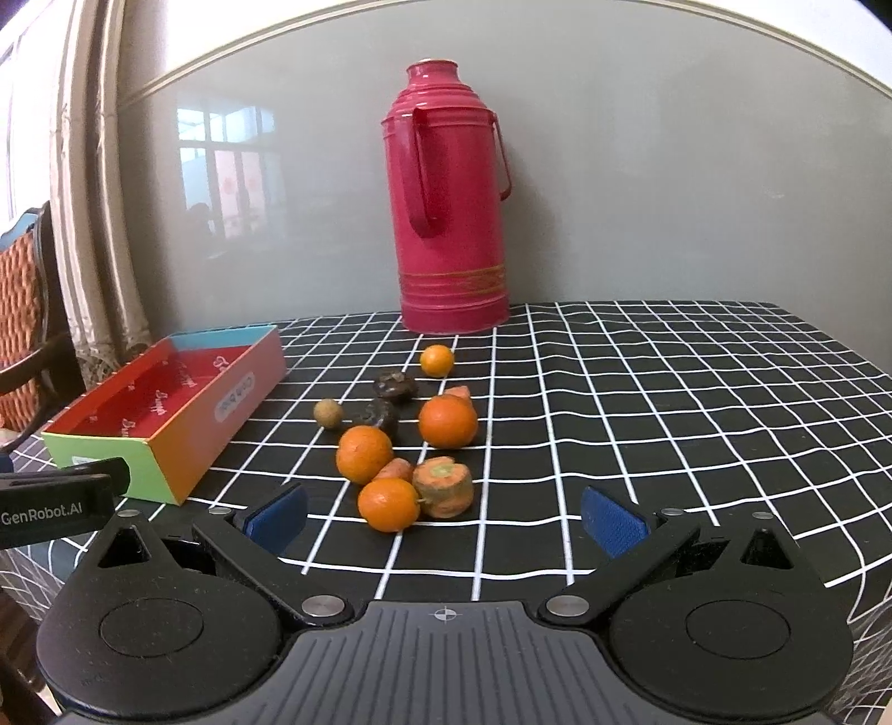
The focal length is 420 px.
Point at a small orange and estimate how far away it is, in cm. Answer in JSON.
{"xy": [388, 502], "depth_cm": 21.8}
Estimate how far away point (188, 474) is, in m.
0.27
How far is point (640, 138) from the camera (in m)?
0.51
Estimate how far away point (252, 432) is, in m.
0.34
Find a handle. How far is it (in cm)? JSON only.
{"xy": [407, 126], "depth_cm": 39.1}
